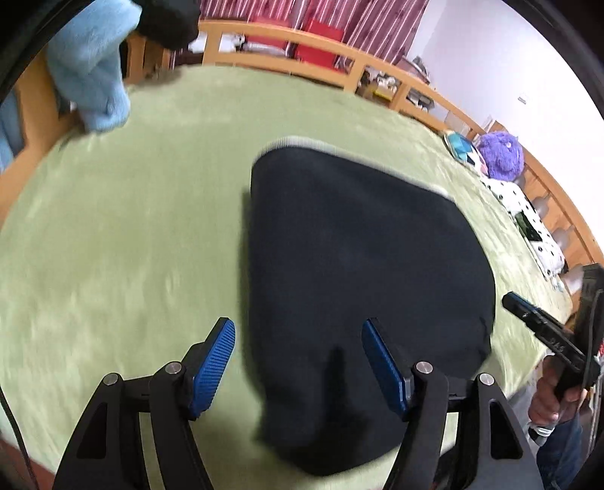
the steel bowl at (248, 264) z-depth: not in this picture
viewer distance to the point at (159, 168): 27.4 centimetres
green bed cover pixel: (125, 241)
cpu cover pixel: not in this picture
